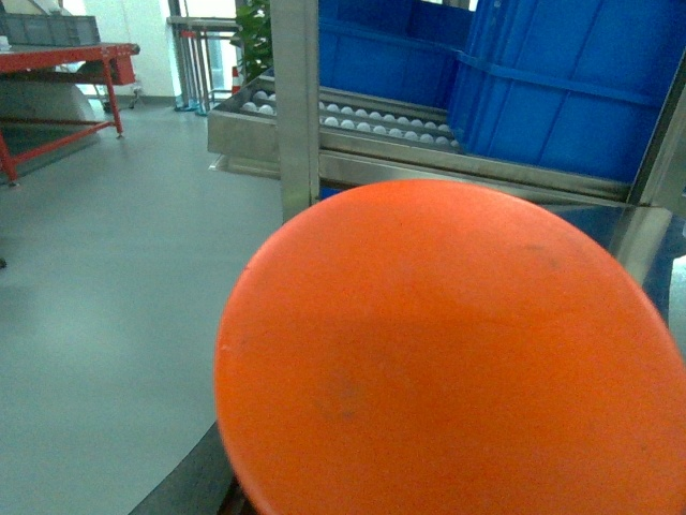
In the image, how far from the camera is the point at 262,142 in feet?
2.431

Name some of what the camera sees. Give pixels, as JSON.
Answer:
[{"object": "grey floor", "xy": [108, 291]}]

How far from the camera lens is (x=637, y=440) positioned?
0.203 ft

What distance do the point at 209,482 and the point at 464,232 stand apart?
0.061 meters

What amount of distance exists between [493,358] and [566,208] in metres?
0.769

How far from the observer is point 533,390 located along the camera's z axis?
65 mm

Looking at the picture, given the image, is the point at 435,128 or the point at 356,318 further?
the point at 435,128

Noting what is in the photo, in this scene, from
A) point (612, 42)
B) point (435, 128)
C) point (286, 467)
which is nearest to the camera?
point (286, 467)

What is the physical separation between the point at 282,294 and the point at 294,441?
0.023 meters

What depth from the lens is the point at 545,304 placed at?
0.071 m

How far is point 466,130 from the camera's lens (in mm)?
851

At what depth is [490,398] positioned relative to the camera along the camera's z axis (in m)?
0.064

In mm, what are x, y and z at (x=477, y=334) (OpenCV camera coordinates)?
(20, 11, 68)

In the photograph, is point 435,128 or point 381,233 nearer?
point 381,233

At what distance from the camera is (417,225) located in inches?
3.11

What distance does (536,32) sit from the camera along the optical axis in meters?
0.710

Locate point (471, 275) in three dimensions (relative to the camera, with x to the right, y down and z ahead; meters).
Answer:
(0.020, 0.001, 0.073)
